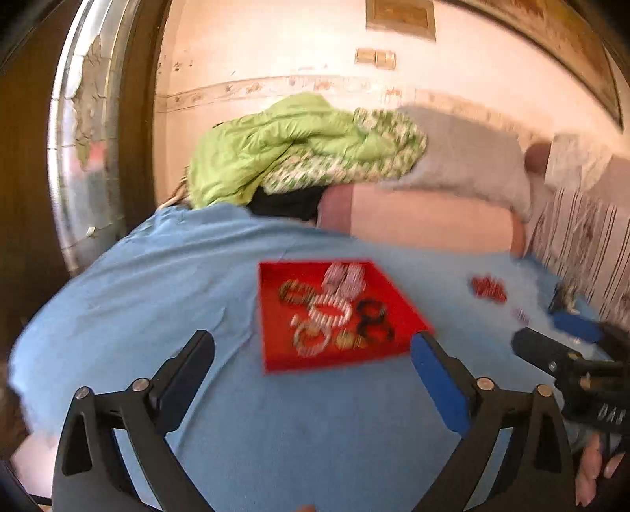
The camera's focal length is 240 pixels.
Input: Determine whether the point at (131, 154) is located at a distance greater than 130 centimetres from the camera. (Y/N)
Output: N.
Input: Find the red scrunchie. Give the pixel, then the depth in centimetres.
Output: (488, 290), 43 centimetres
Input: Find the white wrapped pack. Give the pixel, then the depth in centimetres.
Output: No white wrapped pack in this image.
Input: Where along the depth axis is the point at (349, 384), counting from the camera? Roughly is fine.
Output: ~26 centimetres.
